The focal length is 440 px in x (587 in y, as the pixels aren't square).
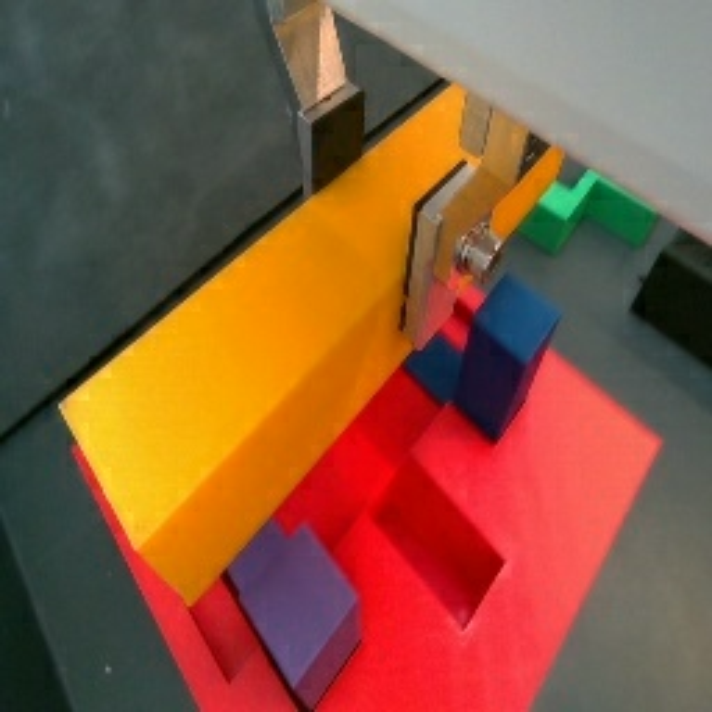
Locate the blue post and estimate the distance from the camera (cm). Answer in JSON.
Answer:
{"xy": [504, 357], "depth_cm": 19.8}

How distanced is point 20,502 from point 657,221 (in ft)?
1.745

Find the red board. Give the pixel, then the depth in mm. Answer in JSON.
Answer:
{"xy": [571, 488], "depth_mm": 222}

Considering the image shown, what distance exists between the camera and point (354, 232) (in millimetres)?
129

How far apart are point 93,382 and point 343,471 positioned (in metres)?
0.157

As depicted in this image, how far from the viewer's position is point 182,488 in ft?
0.302

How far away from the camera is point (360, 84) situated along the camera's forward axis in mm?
443

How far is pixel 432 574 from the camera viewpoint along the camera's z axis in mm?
251

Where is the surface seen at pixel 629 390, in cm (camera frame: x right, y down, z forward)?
(20.2, 1.7, 30.8)

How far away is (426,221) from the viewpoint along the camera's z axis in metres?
0.106

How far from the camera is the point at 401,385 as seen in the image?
0.265 metres

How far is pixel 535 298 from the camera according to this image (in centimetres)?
20.6

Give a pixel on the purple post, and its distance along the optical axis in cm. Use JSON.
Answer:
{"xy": [301, 613], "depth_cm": 14.8}

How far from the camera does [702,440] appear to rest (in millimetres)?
288

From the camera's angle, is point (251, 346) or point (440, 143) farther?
point (440, 143)

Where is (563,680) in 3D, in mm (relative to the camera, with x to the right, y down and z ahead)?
(115, 128, 230)

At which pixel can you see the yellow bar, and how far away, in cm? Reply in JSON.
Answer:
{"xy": [265, 362], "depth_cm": 10.7}

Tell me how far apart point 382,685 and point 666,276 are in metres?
0.288

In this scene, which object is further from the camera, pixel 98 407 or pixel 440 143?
pixel 440 143

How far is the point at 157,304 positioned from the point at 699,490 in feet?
1.321

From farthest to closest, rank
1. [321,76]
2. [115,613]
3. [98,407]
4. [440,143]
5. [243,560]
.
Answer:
[115,613] > [243,560] > [440,143] > [321,76] > [98,407]
